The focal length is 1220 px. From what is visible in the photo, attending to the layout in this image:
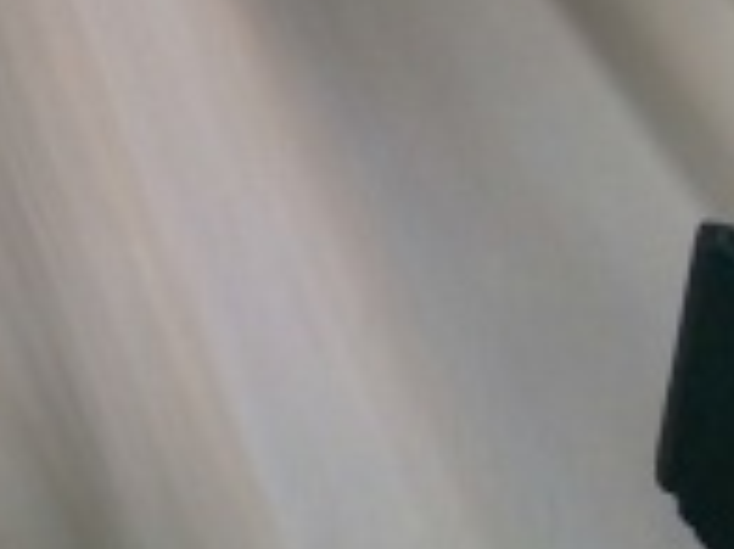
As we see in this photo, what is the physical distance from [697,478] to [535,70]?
0.135m

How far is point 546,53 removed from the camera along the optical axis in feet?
0.721

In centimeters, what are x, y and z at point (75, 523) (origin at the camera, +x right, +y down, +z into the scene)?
(-3.9, 3.4, 16.3)

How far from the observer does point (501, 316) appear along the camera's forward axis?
190mm

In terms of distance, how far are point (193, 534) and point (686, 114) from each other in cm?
10.9

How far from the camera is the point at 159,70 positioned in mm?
207

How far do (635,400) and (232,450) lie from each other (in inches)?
2.26

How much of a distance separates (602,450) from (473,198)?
4.4 cm

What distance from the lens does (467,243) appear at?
0.196m

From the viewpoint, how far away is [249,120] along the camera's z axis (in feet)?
0.668

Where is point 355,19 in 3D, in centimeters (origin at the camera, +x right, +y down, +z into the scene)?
(-0.2, -4.5, 21.8)

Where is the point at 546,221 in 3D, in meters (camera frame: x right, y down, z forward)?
(0.026, -0.009, 0.200)

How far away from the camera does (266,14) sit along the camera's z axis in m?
0.217

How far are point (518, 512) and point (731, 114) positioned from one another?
0.082m

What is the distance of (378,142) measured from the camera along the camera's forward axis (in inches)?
8.06

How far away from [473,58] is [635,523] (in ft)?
0.270

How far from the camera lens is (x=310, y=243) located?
0.631 feet

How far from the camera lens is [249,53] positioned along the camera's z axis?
0.694 feet
